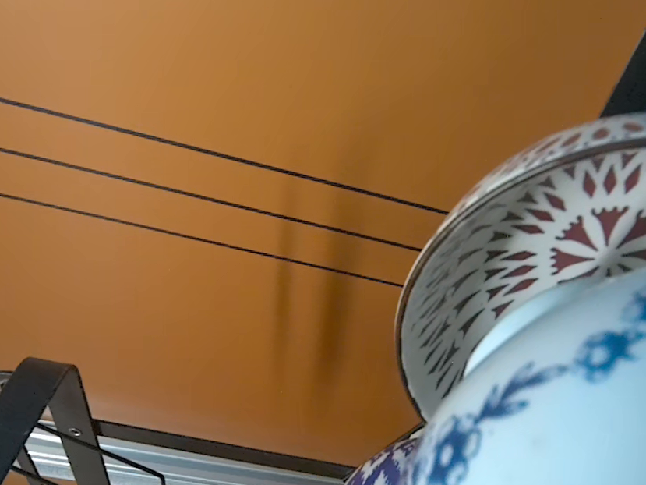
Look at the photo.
The camera is separated from the spot at pixel (527, 133) by 295 mm.
Relative to the camera, the spot at pixel (80, 159) sits at a depth of 362 mm.
The distance between the lens and the spot at pixel (350, 157) is 326 mm.
The spot at pixel (294, 60) and the spot at pixel (80, 159) are 158 mm apart.
From the lens, the spot at pixel (170, 169) is about 355 mm away.
The range from the camera to the spot at pixel (294, 60) is 293 mm.
Along the camera's viewing axis, the spot at pixel (129, 24) is 298 mm out.
As the crow flies, the spot at pixel (170, 169) to the spot at pixel (527, 133) is 219 mm.
